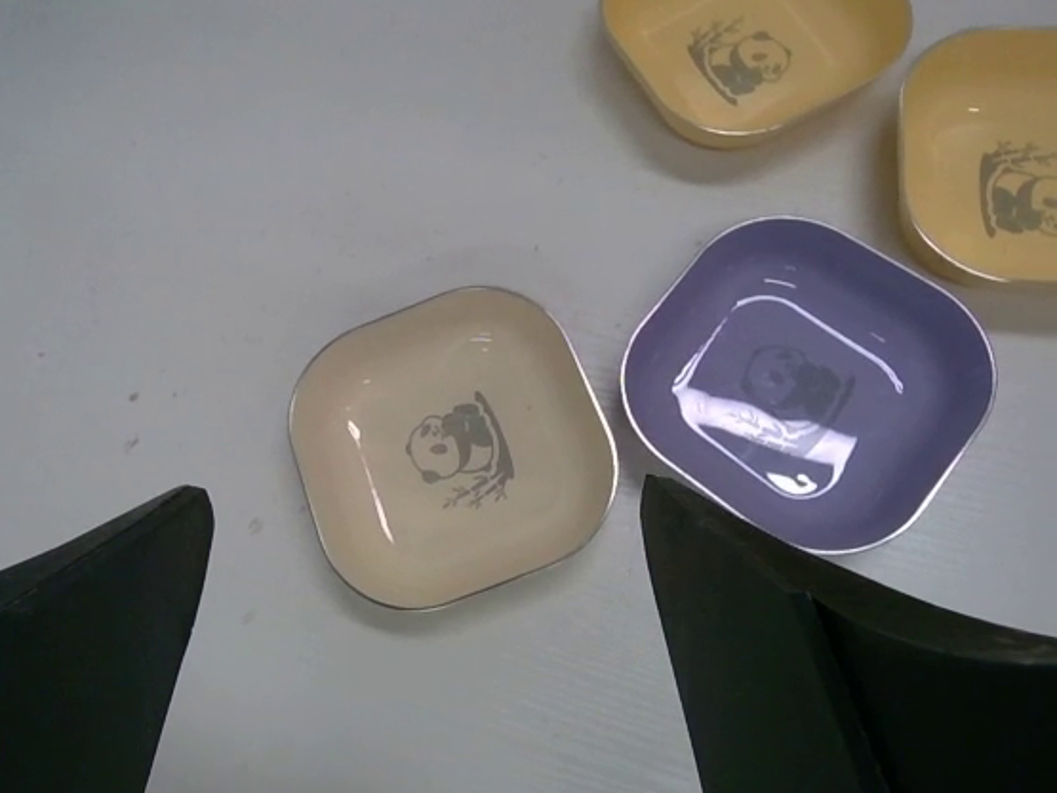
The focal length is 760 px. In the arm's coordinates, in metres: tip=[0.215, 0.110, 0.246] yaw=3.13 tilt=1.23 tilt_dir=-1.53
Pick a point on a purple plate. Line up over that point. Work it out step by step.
Purple plate: pixel (804, 378)
Going straight down, the gripper lands at: (512, 606)
Gap right in the picture ≈ 0.148 m
Gap up in the picture ≈ 0.104 m
Picture right, in the arm's axes = (cos(yaw), sin(yaw)) = (cos(3.13), sin(3.13)) = (-1.000, 0.012)
Picture up, in the arm's axes = (-sin(yaw), cos(yaw)) = (-0.012, -1.000)
Move = gap right * picture right + gap up * picture up = 0.148 * (-1.000, 0.012) + 0.104 * (-0.012, -1.000) = (-0.149, -0.102) m
Goal = tip + move = (0.215, 0.110) + (-0.149, -0.102) = (0.066, 0.008) m
Distance to move = sqrt((-0.149)^2 + (-0.102)^2) = 0.181 m
Lined up before moving (within 0.02 m)? 0.181 >= 0.02, so no
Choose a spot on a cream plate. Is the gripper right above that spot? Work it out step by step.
Cream plate: pixel (454, 448)
Going straight down, the gripper lands at: (512, 606)
Gap right in the picture ≈ -0.027 m
Gap up in the picture ≈ 0.078 m
Picture right, in the arm's axes = (cos(yaw), sin(yaw)) = (cos(3.13), sin(3.13)) = (-1.000, 0.012)
Picture up, in the arm's axes = (-sin(yaw), cos(yaw)) = (-0.012, -1.000)
Move = gap right * picture right + gap up * picture up = -0.027 * (-1.000, 0.012) + 0.078 * (-0.012, -1.000) = (0.026, -0.078) m
Goal = tip + move = (0.215, 0.110) + (0.026, -0.078) = (0.241, 0.032) m
Distance to move = sqrt(0.026^2 + (-0.078)^2) = 0.082 m
Lined up (within 0.02 m)? 0.082 >= 0.02, so no
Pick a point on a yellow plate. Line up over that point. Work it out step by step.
Yellow plate: pixel (977, 96)
Going straight down, the gripper lands at: (512, 606)
Gap right in the picture ≈ 0.255 m
Gap up in the picture ≈ 0.251 m
Picture right, in the arm's axes = (cos(yaw), sin(yaw)) = (cos(3.13), sin(3.13)) = (-1.000, 0.012)
Picture up, in the arm's axes = (-sin(yaw), cos(yaw)) = (-0.012, -1.000)
Move = gap right * picture right + gap up * picture up = 0.255 * (-1.000, 0.012) + 0.251 * (-0.012, -1.000) = (-0.258, -0.248) m
Goal = tip + move = (0.215, 0.110) + (-0.258, -0.248) = (-0.043, -0.138) m
Distance to move = sqrt((-0.258)^2 + (-0.248)^2) = 0.358 m
Lined up before moving (within 0.02 m)? 0.358 >= 0.02, so no
